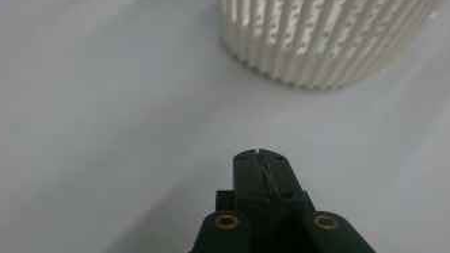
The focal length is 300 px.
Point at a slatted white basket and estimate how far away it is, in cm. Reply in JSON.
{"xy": [316, 39], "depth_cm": 14.0}
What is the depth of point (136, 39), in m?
0.192
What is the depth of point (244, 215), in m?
0.075
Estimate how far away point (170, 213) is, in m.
0.150
